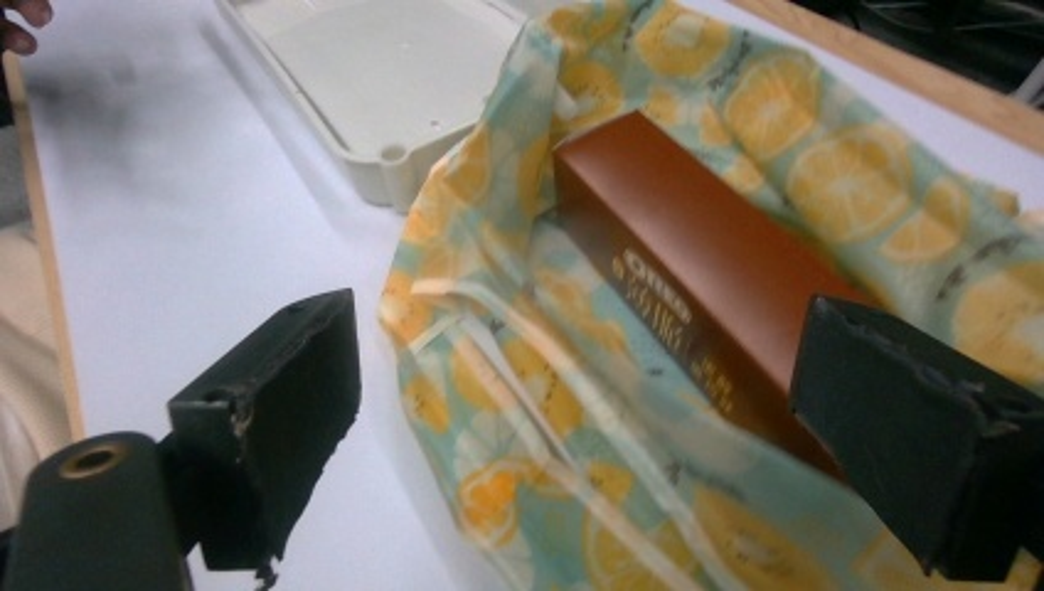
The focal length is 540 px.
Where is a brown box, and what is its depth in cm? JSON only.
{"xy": [715, 277], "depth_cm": 20.0}
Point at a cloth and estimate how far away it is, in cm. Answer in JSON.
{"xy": [614, 493], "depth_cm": 18.7}
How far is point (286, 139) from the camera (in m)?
0.345
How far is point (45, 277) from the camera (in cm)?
28.0
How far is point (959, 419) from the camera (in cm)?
6.2
